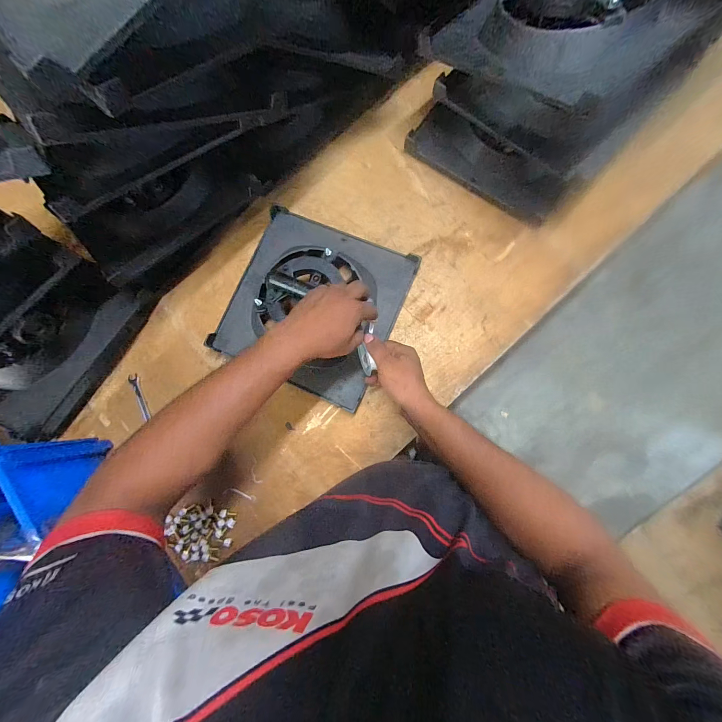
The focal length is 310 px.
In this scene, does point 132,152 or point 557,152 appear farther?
point 557,152

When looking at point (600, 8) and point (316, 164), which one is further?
point (316, 164)

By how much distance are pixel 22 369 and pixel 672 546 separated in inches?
78.27

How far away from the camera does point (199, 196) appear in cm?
53.6

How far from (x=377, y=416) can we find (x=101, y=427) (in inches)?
20.08

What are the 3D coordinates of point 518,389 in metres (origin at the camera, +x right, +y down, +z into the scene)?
(0.655, 0.119, 1.285)

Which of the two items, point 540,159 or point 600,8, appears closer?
point 600,8

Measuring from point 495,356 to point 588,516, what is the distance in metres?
0.285

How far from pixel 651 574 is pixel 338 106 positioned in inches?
73.17

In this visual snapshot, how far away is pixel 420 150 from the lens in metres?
0.580

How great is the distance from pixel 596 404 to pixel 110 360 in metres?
1.571

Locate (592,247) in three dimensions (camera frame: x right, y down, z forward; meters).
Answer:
(0.417, -0.205, 0.556)

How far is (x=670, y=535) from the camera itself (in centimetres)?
119.7

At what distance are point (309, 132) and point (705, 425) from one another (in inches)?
65.61

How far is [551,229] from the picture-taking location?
0.565 metres

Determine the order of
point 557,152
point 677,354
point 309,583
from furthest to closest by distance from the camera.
1. point 677,354
2. point 557,152
3. point 309,583

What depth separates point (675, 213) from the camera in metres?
1.350

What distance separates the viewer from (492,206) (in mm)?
575

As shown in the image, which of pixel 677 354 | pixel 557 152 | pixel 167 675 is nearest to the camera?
pixel 167 675

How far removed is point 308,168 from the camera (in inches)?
23.76

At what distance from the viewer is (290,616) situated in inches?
7.21

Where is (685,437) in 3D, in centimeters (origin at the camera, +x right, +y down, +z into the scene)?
(125.4, 29.5, 119.4)

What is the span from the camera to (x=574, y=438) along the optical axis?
1271mm
